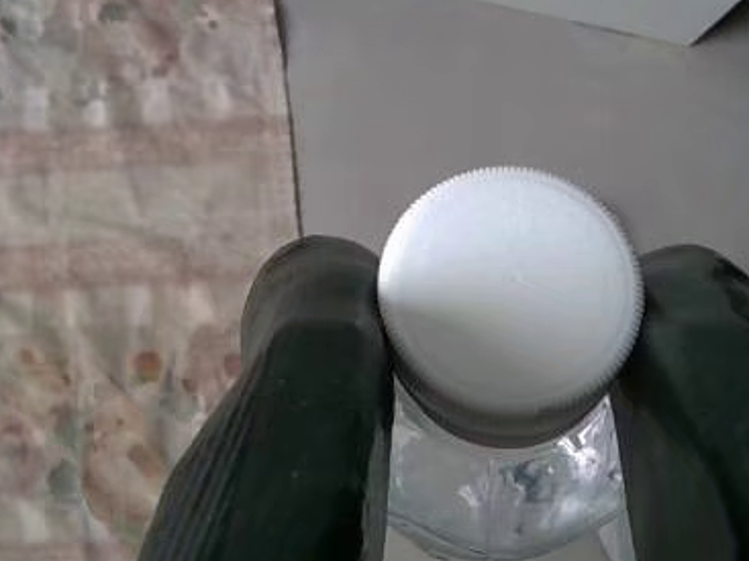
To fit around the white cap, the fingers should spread 25 mm.
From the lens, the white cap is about 79 mm away.
